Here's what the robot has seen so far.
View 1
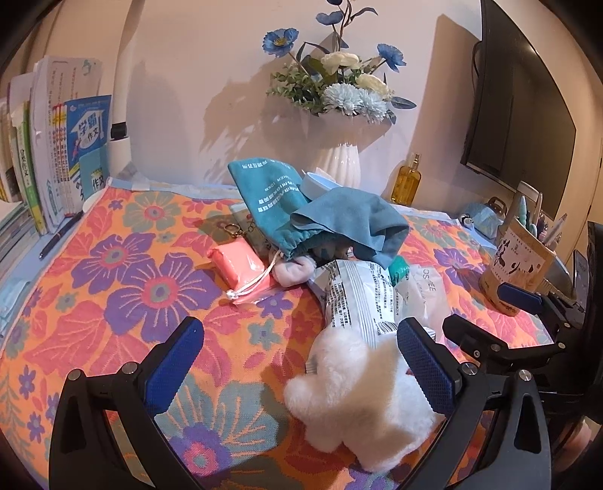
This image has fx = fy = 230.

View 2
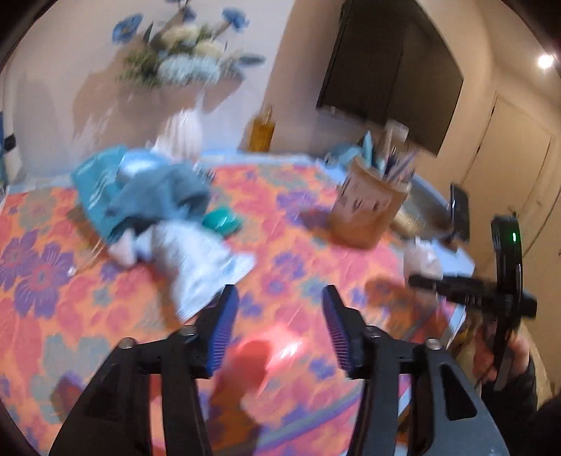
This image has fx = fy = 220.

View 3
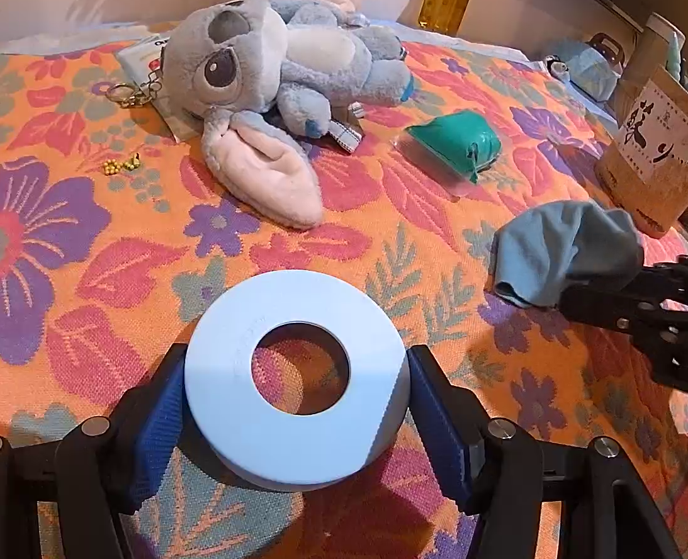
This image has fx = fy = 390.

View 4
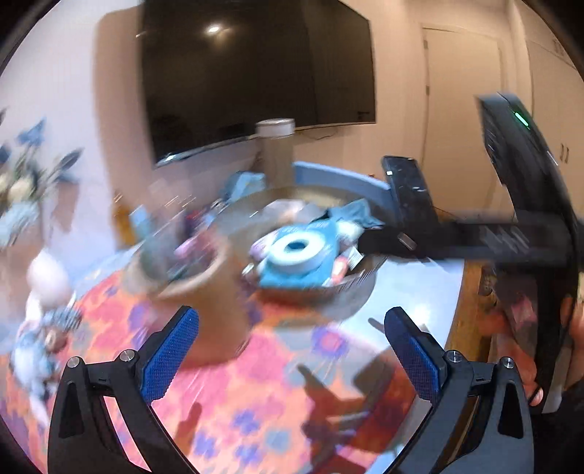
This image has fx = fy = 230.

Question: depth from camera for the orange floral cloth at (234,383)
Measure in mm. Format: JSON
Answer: {"value_mm": 191}

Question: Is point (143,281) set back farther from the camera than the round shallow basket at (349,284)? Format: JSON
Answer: {"value": false}

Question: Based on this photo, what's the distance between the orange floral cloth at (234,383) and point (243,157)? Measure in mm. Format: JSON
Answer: {"value_mm": 557}

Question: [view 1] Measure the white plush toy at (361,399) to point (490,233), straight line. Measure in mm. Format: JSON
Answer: {"value_mm": 652}

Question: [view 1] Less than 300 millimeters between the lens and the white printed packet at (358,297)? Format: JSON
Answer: {"value": true}

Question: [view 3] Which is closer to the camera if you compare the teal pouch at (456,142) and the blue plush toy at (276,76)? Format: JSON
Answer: {"value": "blue plush toy"}

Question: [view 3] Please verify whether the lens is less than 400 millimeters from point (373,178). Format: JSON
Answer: {"value": true}

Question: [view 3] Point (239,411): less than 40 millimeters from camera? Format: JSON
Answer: {"value": false}

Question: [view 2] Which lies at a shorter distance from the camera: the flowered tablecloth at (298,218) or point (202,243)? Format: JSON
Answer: {"value": "point (202,243)"}

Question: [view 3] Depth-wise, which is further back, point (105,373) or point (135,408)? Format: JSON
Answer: {"value": "point (105,373)"}

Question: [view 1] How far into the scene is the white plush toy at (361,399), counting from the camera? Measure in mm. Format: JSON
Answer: {"value_mm": 93}

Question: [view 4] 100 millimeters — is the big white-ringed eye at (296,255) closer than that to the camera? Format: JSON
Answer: {"value": false}

